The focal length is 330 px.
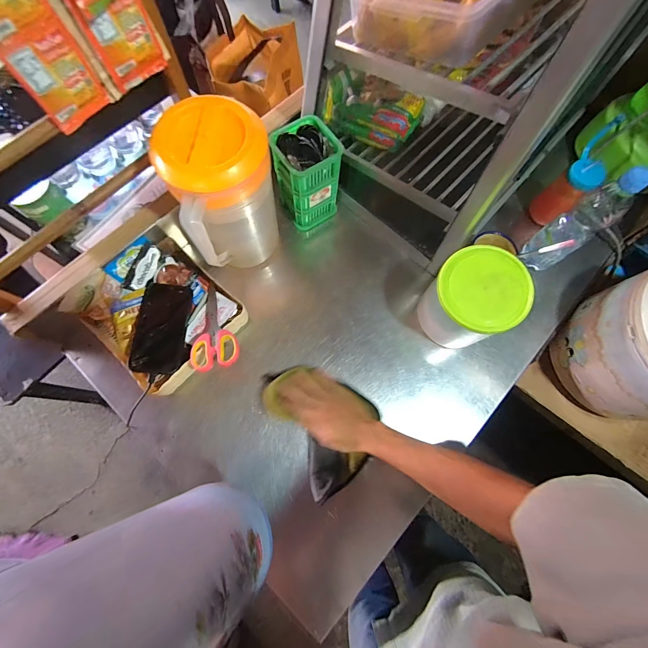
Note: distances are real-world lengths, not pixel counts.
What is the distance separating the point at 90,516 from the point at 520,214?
1.743 meters

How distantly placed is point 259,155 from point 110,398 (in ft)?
1.582

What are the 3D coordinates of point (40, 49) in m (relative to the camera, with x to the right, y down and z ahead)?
(-0.301, -0.293, 0.347)

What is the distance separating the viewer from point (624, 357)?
0.523 meters

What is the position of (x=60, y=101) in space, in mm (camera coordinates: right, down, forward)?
(-314, -265, 388)

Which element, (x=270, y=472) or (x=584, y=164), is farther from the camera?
(x=584, y=164)

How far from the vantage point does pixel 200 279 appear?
632mm

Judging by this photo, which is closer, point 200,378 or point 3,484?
point 200,378

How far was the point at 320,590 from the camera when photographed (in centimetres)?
78.0

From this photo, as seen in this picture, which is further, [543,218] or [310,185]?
[543,218]

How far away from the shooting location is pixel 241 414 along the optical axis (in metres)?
0.575

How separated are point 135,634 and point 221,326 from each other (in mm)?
433

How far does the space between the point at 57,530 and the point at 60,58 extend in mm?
1552

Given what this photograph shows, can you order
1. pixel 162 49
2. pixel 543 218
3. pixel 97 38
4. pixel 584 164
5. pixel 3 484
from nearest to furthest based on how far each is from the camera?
pixel 97 38
pixel 162 49
pixel 584 164
pixel 543 218
pixel 3 484

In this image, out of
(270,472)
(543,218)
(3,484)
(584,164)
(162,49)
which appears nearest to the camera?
(162,49)

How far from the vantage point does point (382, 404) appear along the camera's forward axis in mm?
597

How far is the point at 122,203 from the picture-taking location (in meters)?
0.565

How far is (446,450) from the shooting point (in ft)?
1.516

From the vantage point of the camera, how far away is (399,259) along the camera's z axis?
66.9cm

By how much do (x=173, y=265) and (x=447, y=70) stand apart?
1.750ft

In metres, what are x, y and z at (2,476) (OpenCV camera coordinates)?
(-1.268, 0.602, 1.284)

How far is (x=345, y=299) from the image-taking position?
0.642 metres

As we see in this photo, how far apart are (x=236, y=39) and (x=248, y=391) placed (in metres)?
1.123
